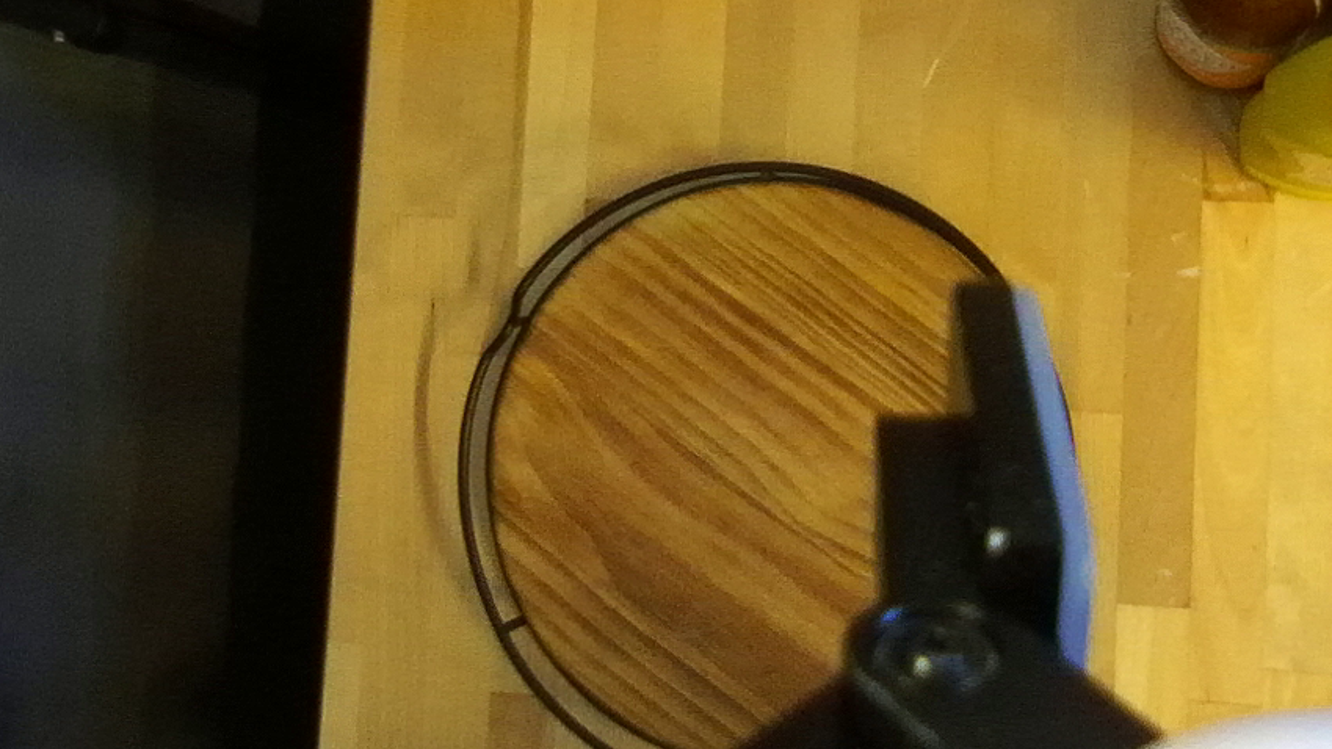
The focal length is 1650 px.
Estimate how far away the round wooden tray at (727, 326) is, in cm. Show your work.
Physical size ≈ 24.1 cm
Opposite edges: (574, 729), (802, 165)
Apparent size = √((802 - 574)² + (729 - 165)²) = 608 px
Depth = focal length × physical size / apparent size = 1650 × 24.1 / 608 = 65.4 cm
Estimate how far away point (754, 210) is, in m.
0.658
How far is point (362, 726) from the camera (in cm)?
68.9
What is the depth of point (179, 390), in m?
0.845
